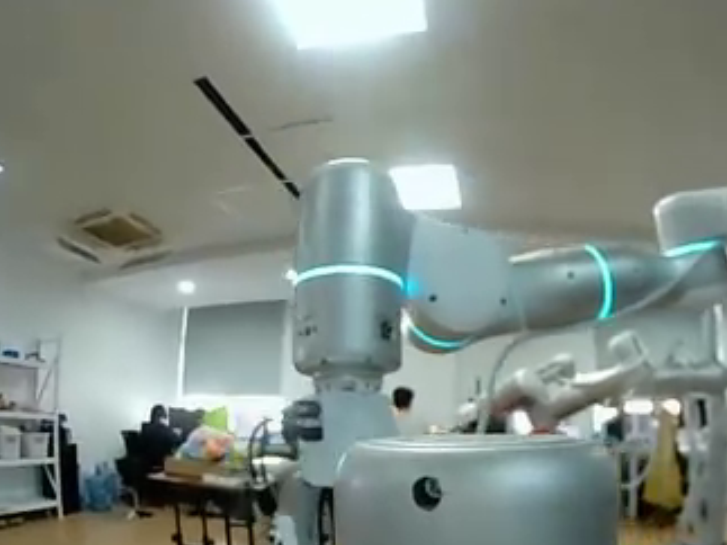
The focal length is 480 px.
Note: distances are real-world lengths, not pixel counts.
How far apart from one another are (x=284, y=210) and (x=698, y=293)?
3531 millimetres

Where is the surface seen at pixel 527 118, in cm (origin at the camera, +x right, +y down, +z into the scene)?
(86.1, -90.9, 250.5)

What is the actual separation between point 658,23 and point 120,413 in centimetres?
597.2

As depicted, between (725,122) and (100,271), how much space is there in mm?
5745

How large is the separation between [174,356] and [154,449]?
4.467ft

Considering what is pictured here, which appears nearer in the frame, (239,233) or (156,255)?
(239,233)

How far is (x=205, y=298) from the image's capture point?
554.9 centimetres

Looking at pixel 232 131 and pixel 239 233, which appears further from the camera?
pixel 239 233

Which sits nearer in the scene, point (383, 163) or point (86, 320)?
point (383, 163)

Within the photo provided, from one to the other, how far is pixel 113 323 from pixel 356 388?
5.71 metres

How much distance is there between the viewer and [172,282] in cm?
508.1

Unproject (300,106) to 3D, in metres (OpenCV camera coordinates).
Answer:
(-0.392, -0.942, 2.594)

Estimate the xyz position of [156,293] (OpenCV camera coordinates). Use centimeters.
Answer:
(-248.8, 12.1, 534.8)

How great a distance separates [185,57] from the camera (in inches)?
84.23

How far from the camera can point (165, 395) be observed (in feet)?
18.69

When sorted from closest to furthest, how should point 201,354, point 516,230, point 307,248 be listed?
point 307,248
point 516,230
point 201,354

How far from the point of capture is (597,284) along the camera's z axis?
1.671 feet

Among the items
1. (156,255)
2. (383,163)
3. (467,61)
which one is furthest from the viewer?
(156,255)

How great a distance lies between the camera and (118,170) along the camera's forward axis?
3.08 m

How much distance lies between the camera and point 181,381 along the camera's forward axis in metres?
5.48

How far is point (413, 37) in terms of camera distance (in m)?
2.04

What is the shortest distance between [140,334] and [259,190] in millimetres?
3140

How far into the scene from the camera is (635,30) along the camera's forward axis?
170.2 cm
